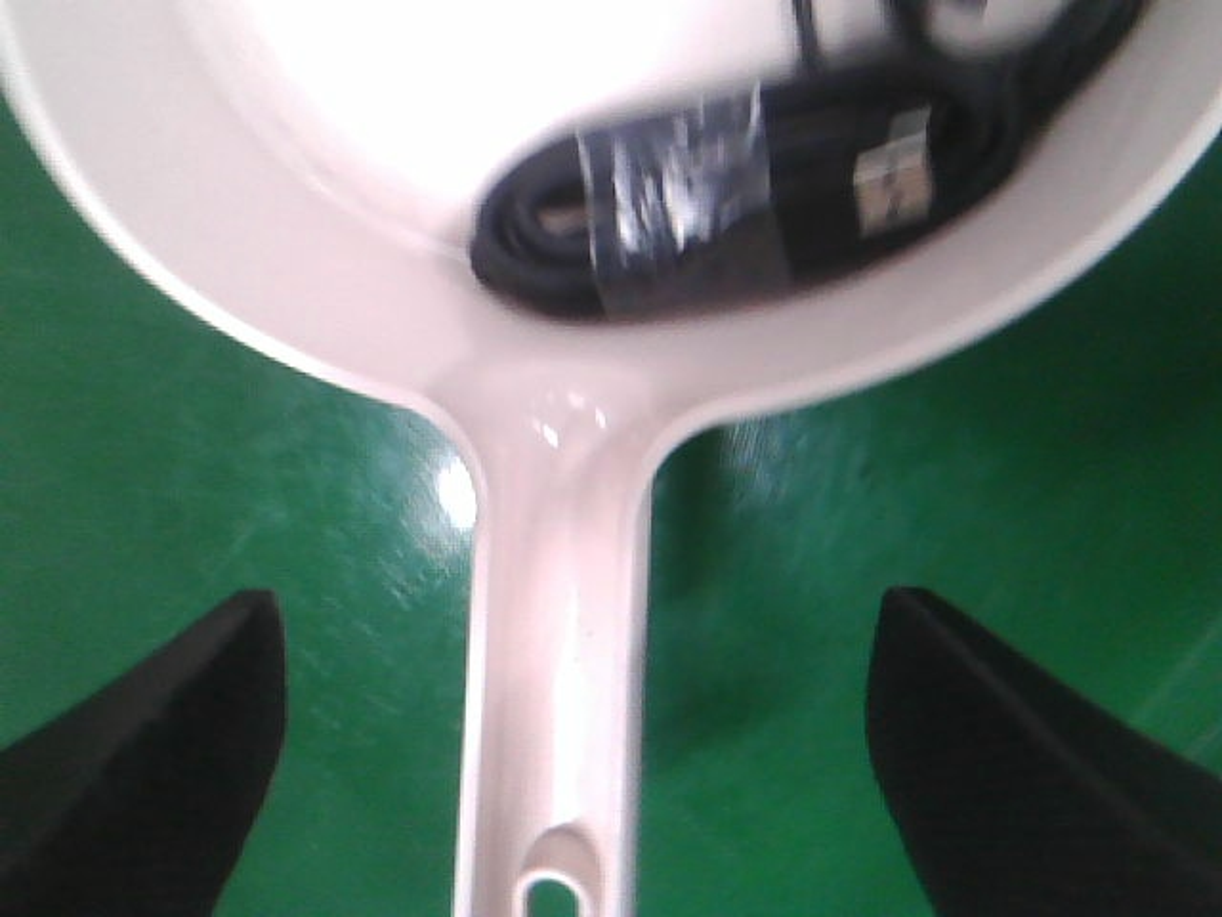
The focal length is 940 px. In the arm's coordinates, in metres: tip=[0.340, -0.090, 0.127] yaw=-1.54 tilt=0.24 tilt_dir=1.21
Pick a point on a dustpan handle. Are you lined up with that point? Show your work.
Dustpan handle: pixel (556, 650)
Spot straight below the gripper: (629, 546)
Gap right in the picture: about -0.012 m
Gap up in the picture: about -0.020 m
Picture right, in the arm's axes = (cos(yaw), sin(yaw)) = (cos(-1.54), sin(-1.54)) = (0.031, -1.000)
Picture up, in the arm's axes = (-sin(yaw), cos(yaw)) = (1.000, 0.031)
Move = gap right * picture right + gap up * picture up = -0.012 * (0.031, -1.000) + (-0.020) * (1.000, 0.031) = (-0.020, 0.011) m
New position = tip + move = (0.340, -0.090) + (-0.020, 0.011) = (0.320, -0.079) m
Distance to move = sqrt((-0.020)^2 + 0.011^2) = 0.023 m
Lined up (within 0.02 m)? 0.023 >= 0.02, so no
